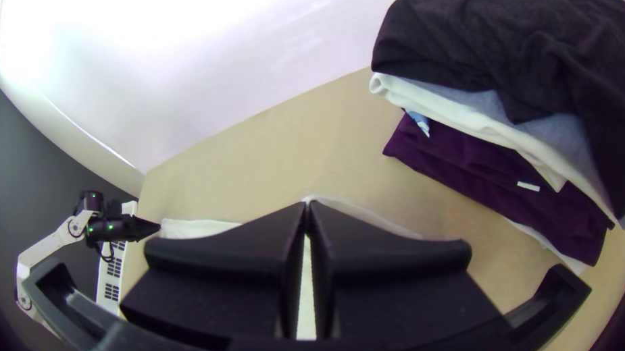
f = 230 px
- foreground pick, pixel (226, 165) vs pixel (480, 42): pixel (480, 42)
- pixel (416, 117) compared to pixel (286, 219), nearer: pixel (286, 219)
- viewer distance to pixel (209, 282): 4cm
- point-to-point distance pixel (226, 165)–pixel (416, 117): 39cm
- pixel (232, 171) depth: 46cm
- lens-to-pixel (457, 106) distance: 16cm
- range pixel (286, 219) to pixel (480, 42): 17cm
